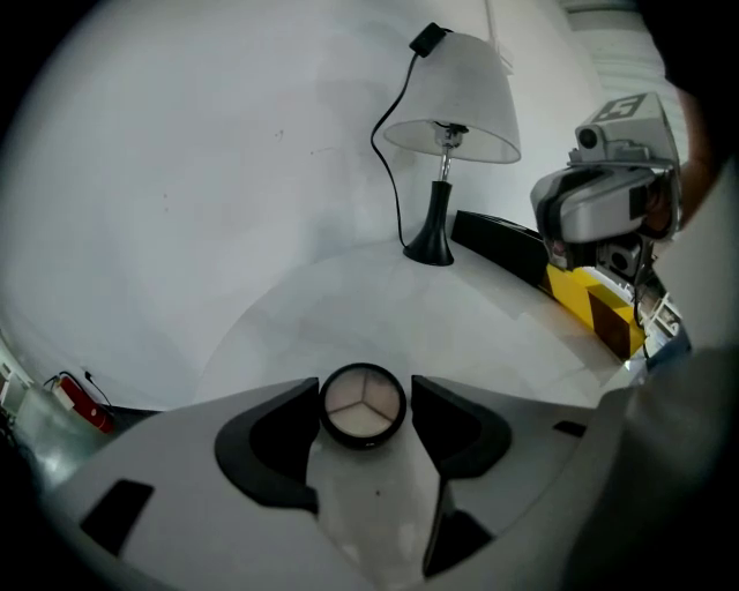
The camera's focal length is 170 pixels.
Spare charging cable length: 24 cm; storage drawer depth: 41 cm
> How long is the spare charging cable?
24 cm
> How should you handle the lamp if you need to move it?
Grip it by its dark base and keep it upright, taking care not to snag the cord or crush the shade.
> What's farther from the viewpoint: pixel (370, 269) or pixel (397, 314)?
pixel (370, 269)
> depth from camera for pixel (301, 289)
Use metres. A rough figure will do. Number only.
0.21
> what is distance of pixel (289, 298) to the camera
Use metres. A rough figure will do. Number only.
0.19
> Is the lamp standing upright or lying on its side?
Standing upright
> Pick the farther one: the round compact near (363, 408) or the white counter near (380, 311).
white counter
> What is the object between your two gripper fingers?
It is a round, black-rimmed compact with three pale sections inside.
